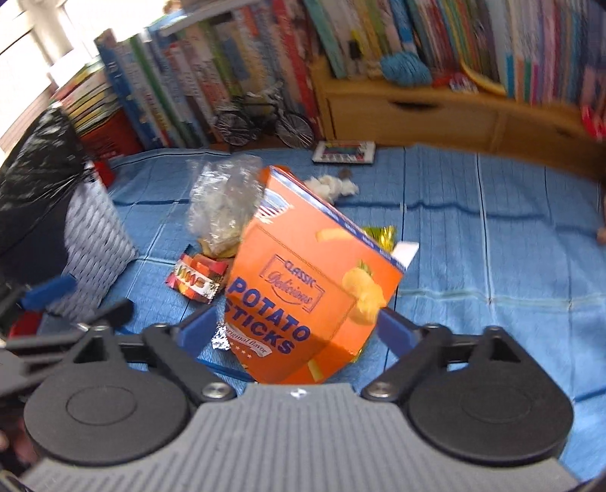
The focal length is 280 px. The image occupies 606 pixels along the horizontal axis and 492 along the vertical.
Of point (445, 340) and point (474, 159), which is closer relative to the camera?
point (445, 340)

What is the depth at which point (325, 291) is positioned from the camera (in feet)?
0.675

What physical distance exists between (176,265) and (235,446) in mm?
324

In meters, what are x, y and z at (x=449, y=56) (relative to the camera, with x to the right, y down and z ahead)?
(0.212, -0.259, 0.293)

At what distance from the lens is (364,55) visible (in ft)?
1.064

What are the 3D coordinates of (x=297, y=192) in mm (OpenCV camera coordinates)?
(-2, -39, 229)

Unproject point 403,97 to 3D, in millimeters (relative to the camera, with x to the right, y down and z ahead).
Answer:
(135, -187, 315)

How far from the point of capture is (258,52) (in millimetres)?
337

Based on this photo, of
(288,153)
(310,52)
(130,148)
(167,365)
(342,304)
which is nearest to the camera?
(167,365)

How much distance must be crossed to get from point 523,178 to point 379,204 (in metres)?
0.218

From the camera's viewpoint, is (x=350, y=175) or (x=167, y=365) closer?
(x=167, y=365)

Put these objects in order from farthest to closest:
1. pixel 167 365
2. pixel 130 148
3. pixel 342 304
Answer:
pixel 130 148 → pixel 342 304 → pixel 167 365

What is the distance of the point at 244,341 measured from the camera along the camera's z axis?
0.212 metres

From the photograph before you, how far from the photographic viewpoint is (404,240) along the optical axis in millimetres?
293

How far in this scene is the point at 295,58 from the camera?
0.313 m

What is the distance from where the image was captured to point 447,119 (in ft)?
1.039

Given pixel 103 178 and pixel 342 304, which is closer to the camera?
pixel 342 304

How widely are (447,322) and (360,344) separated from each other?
0.098 m

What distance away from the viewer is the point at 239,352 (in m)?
0.219

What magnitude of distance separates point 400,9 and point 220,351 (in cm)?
46.8

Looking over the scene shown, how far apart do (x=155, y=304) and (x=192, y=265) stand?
0.261 ft

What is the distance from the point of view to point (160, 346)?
0.241 ft

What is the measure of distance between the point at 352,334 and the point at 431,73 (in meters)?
0.348
